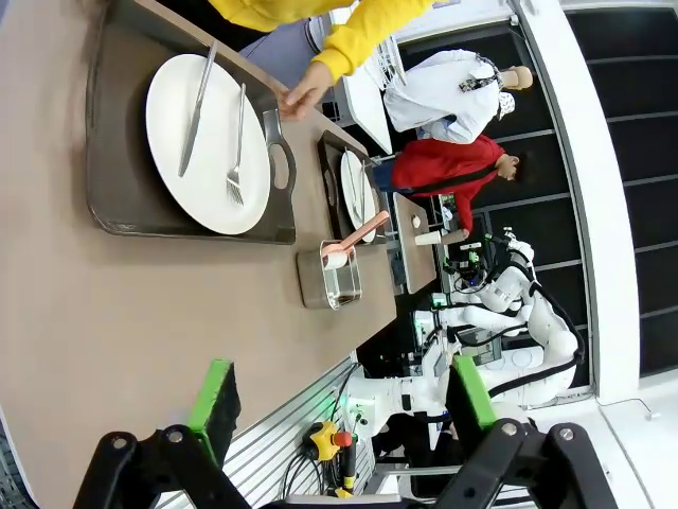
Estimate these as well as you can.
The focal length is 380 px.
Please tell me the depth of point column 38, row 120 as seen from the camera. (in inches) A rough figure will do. Close to 10in.
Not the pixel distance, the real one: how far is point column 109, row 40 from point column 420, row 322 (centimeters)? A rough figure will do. It comes to 212cm.
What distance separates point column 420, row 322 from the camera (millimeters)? Roughly 2224mm.
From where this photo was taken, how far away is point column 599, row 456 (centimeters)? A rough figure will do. Depth: 283cm.
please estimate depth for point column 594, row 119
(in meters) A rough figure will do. 3.72m, roughly.
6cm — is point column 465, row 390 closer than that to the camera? no
